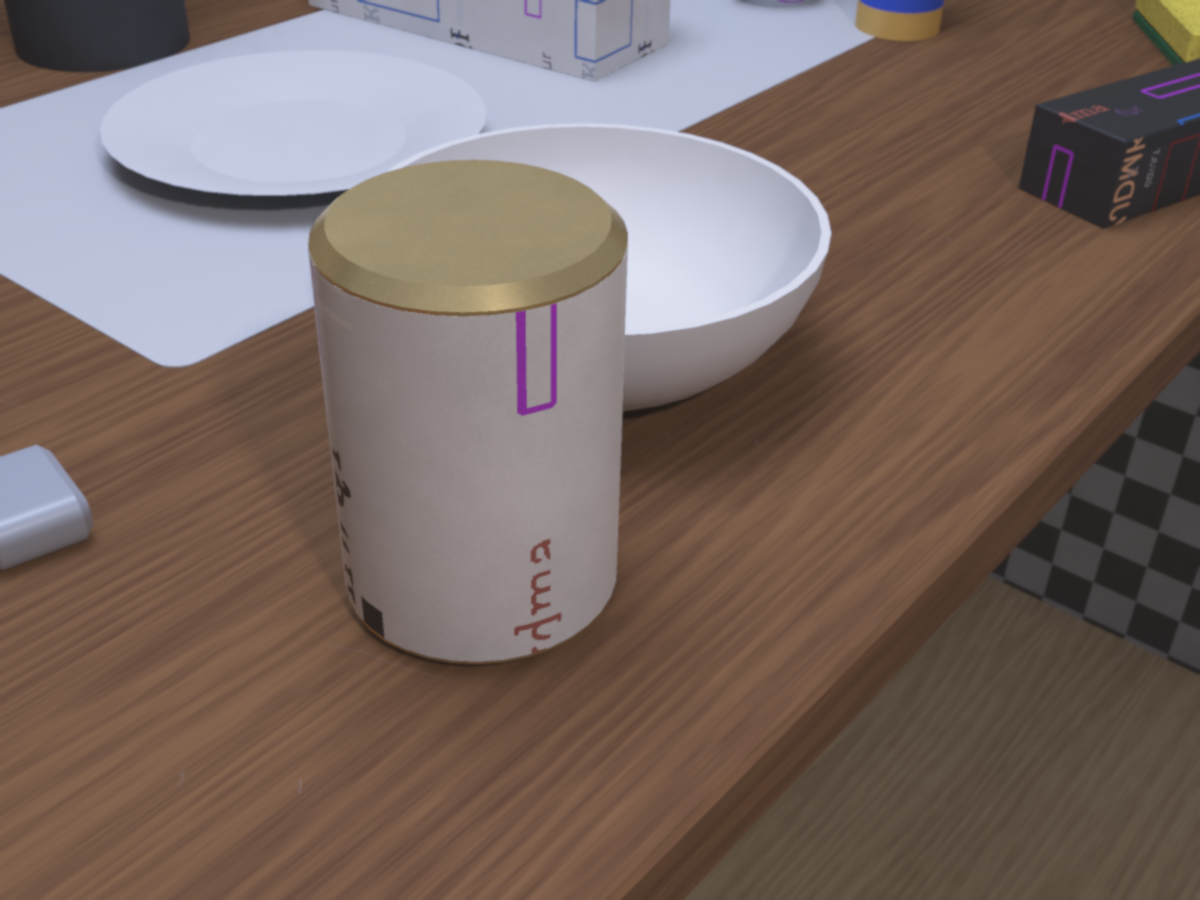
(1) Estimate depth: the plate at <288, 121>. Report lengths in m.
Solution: Around 0.637 m.
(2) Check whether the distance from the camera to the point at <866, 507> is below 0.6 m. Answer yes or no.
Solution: yes
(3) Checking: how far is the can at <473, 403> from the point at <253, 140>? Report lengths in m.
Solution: roughly 0.359 m
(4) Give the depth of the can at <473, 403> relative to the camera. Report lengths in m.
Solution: Roughly 0.307 m from the viewpoint.
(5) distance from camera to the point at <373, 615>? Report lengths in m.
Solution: Roughly 0.357 m.
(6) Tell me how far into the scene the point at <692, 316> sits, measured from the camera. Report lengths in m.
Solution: Roughly 0.497 m.
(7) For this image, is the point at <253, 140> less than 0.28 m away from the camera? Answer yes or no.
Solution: no
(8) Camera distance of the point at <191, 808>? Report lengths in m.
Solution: The camera is 0.318 m from the point at <191, 808>.
